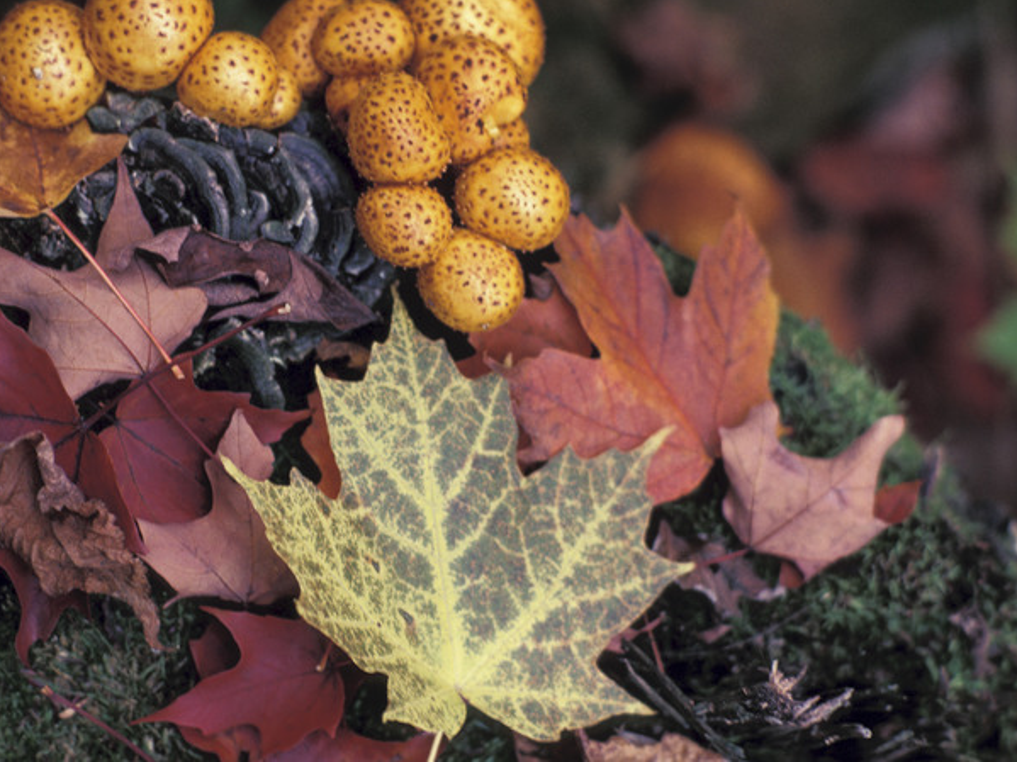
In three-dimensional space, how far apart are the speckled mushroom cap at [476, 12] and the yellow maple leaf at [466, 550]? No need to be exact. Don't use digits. Fourteen centimetres.
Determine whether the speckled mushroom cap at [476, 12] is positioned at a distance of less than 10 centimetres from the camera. Nope.
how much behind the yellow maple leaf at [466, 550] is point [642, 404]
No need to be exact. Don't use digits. Four centimetres.
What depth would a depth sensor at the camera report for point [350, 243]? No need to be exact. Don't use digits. Thirty-one centimetres.
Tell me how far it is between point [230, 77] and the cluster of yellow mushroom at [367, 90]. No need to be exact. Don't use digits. Three centimetres.
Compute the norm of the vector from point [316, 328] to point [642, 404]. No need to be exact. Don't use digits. Nine centimetres.
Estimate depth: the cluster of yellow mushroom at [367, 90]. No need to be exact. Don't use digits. Thirty centimetres.
